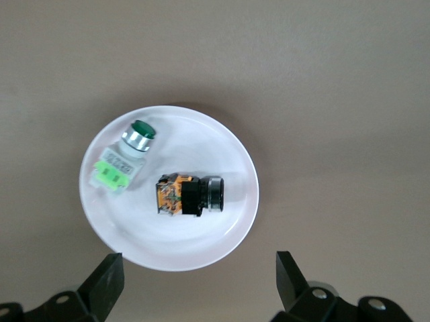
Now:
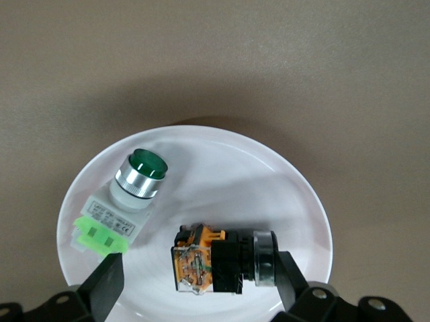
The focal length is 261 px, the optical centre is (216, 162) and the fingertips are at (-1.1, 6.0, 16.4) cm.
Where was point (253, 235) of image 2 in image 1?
[209, 180]
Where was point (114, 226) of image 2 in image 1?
[120, 167]
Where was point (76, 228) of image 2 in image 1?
[94, 169]
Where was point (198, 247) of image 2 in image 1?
[173, 183]
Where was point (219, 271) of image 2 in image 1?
[185, 199]
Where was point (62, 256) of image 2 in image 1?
[83, 190]
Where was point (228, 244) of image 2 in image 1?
[192, 183]
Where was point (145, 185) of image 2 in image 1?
[142, 142]
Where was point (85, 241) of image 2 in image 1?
[100, 177]
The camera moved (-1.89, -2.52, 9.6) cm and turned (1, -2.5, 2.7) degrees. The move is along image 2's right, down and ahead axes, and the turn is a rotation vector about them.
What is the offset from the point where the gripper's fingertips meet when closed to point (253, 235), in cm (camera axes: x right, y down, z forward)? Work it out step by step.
Match in image 1: (209, 180)
Lens distortion: small
Without the rotation = (209, 180) rotated by (-1, 2.5, -2.7) degrees = (221, 185)
Parallax in y = 185 − 235 = -50 px
Pixels from centre = 185 − 162 = 23 px
Depth = (focal length × move down − pixels from centre × move ahead) / parallax = (261 × (-2.52) − 23 × 9.6) / (-50) = (-657.72 − 220.8) / (-50) = -878.52 / (-50) = 17.6 cm
Right of the camera = (x − centre x) × depth / focal length = (253 − 216) × 17.6 / 261 = 2.5 cm
Down from the camera = (y − centre y) × depth / focal length = (235 − 162) × 17.6 / 261 = 4.9 cm
Offset = (right, down, depth) − fingertips = (2.5, 4.9, 17.6) − (-1.1, 6.0, 16.4) = (3.6, -1.1, 1.2) cm
Between the fingers? maybe
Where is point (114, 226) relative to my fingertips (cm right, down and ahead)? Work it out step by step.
Match in image 1: (120, 167)
Lens distortion: small
Without the rotation = (120, 167) rotated by (-1, 2.5, -2.7) degrees = (133, 176)
Parallax in y = 176 − 226 = -50 px
Pixels from centre = 176 − 162 = 14 px
Depth = (focal length × move down − pixels from centre × move ahead) / parallax = (261 × (-2.52) − 14 × 9.6) / (-50) = (-657.72 − 134.4) / (-50) = -792.12 / (-50) = 15.8 cm
Right of the camera = (x − centre x) × depth / focal length = (114 − 216) × 15.8 / 261 = -6.2 cm
Down from the camera = (y − centre y) × depth / focal length = (226 − 162) × 15.8 / 261 = 3.9 cm
Offset = (right, down, depth) − fingertips = (-6.2, 3.9, 15.8) − (-1.1, 6.0, 16.4) = (-5.1, -2.1, -0.6) cm
Between the fingers? no
